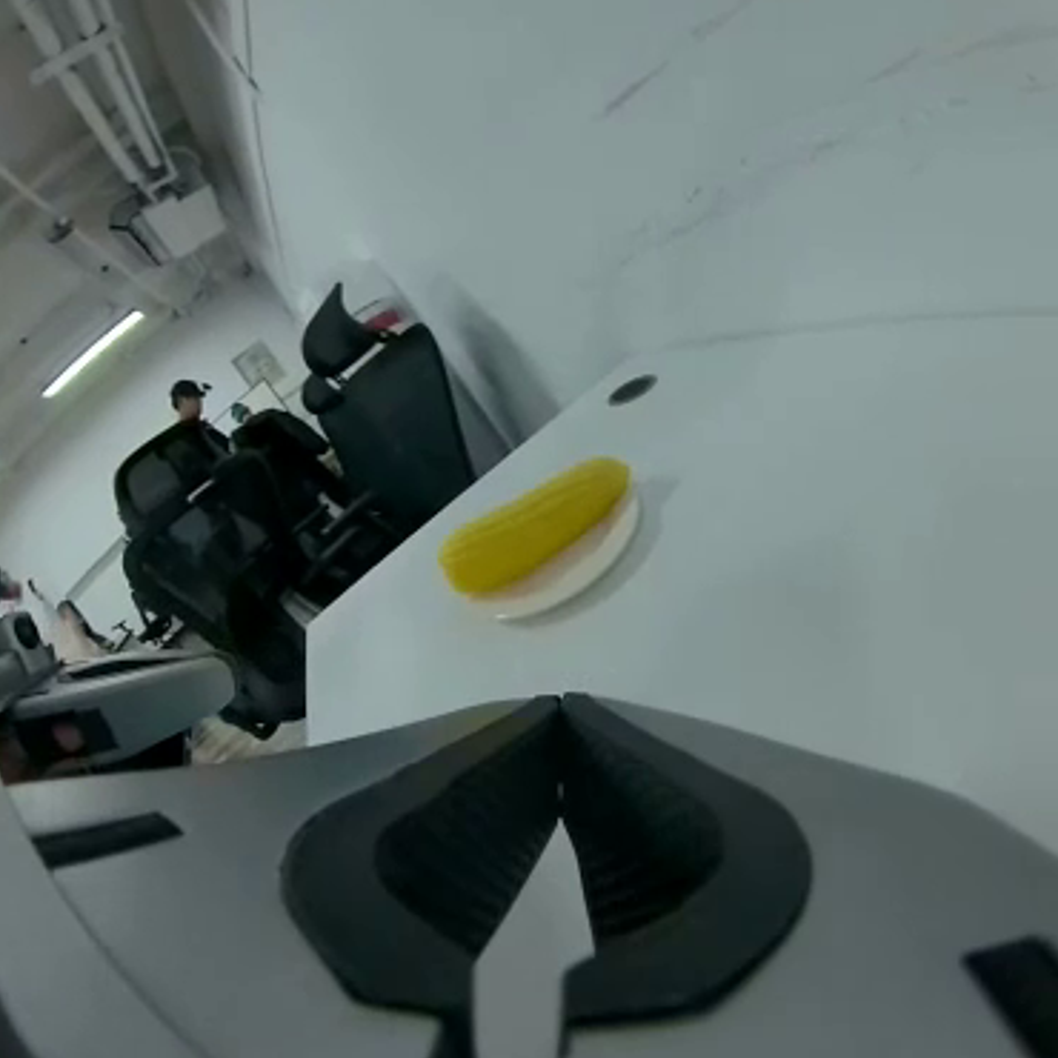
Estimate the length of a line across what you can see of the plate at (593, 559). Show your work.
True size ≈ 12.8 cm
Opposite edges: (497, 617), (638, 514)
Apparent size = √((638 - 497)² + (617 - 514)²) = 175 px
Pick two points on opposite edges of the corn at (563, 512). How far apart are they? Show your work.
True size ≈ 16.3 cm
Opposite edges: (446, 576), (630, 477)
Apparent size = √((630 - 446)² + (576 - 477)²) = 209 px
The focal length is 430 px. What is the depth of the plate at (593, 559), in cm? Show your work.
Depth = focal length · true size / apparent size = 430 · 12.8 / 175 = 31.5 cm
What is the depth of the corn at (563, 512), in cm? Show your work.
Depth = focal length · true size / apparent size = 430 · 16.3 / 209 = 33.5 cm
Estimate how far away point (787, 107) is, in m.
0.293
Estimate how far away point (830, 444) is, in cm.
27.5
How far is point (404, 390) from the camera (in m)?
1.151
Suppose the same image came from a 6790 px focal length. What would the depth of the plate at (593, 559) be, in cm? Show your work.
Depth = focal length · true size / apparent size = 6790 · 12.8 / 175 = 496.6 cm
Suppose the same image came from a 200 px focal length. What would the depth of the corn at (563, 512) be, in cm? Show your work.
Depth = focal length · true size / apparent size = 200 · 16.3 / 209 = 15.6 cm
